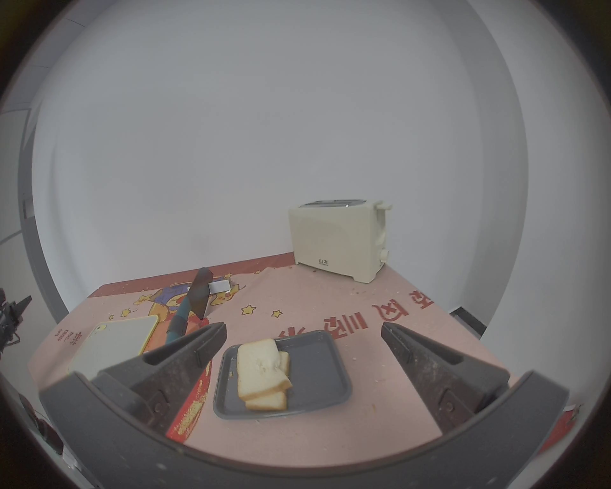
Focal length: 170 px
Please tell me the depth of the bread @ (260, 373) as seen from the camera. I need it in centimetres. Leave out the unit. 15.5
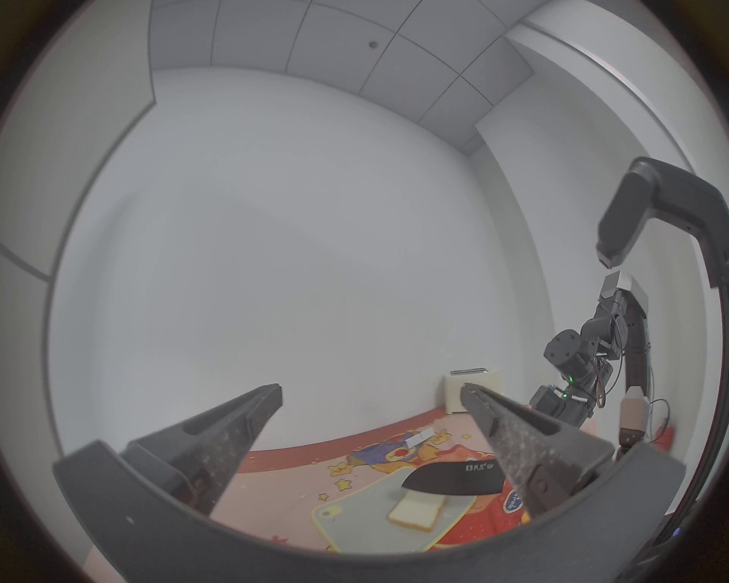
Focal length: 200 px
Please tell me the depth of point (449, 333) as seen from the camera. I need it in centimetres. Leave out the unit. 89.4
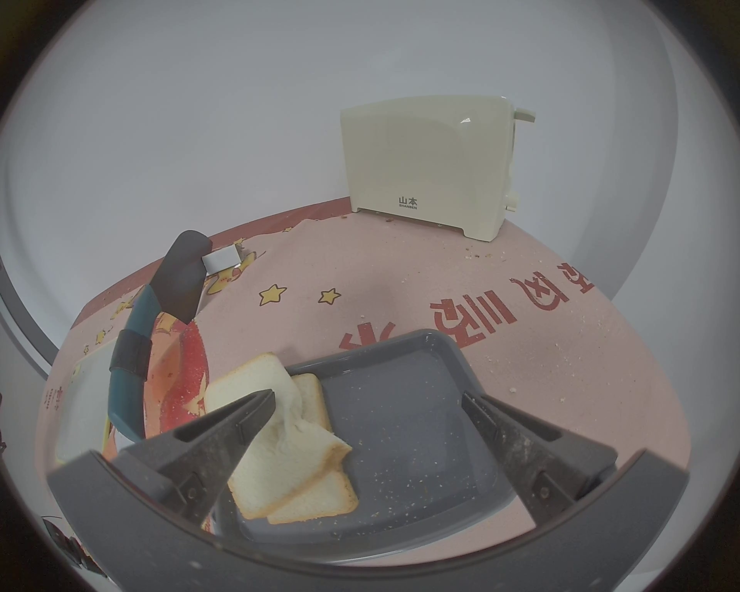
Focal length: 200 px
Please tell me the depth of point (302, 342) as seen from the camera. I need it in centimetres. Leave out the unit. 14.7
